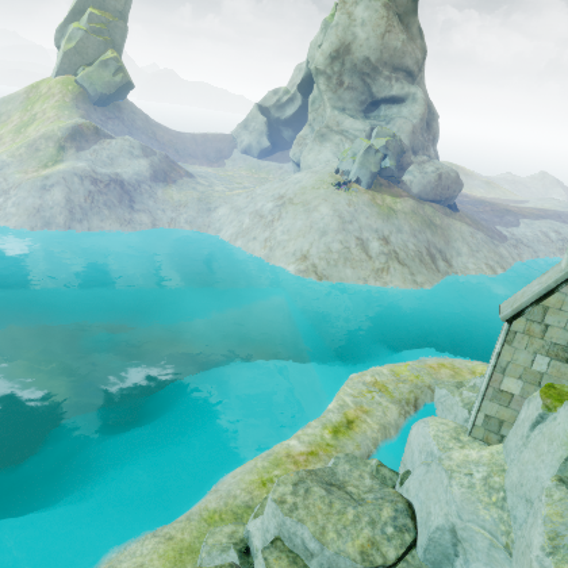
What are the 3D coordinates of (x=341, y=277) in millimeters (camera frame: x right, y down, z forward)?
(4756, -614, 36304)

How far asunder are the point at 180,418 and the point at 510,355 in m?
15.8

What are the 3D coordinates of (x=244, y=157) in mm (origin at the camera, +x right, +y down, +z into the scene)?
(-6349, -20074, 67120)

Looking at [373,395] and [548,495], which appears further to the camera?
[373,395]

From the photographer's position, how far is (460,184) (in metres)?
48.1

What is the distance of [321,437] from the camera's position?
1849 centimetres

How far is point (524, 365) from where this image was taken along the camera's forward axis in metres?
10.9

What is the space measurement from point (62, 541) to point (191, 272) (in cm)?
2729

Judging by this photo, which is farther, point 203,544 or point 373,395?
point 373,395

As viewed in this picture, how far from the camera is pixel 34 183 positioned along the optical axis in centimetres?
3892

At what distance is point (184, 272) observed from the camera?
3892cm

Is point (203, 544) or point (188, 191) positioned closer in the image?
point (203, 544)

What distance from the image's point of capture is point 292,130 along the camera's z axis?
67.4 metres

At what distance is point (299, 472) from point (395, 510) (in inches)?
92.7

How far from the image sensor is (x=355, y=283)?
119ft

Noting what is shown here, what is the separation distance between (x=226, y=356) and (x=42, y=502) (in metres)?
15.2

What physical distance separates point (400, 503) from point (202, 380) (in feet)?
52.6

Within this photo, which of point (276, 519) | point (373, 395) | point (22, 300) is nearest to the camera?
point (276, 519)

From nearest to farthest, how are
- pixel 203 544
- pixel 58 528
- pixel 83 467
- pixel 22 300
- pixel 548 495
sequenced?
1. pixel 548 495
2. pixel 203 544
3. pixel 58 528
4. pixel 83 467
5. pixel 22 300

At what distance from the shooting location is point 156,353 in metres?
31.4

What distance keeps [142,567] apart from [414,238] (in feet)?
115

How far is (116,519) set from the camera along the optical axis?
48.4ft

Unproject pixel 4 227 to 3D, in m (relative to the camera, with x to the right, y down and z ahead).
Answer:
(-24.17, -4.94, 36.60)
